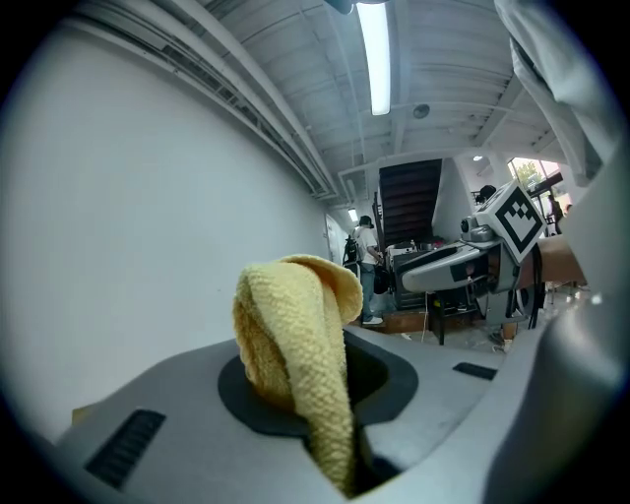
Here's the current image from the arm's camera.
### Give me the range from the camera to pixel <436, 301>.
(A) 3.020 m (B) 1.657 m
B

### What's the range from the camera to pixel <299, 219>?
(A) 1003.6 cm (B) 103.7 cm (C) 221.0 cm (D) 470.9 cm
C

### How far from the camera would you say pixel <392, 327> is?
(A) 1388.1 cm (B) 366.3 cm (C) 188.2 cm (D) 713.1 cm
C

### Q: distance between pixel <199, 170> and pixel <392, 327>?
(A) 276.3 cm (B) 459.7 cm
A

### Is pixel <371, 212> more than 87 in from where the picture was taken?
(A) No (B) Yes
B

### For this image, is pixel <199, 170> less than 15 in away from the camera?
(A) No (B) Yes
A

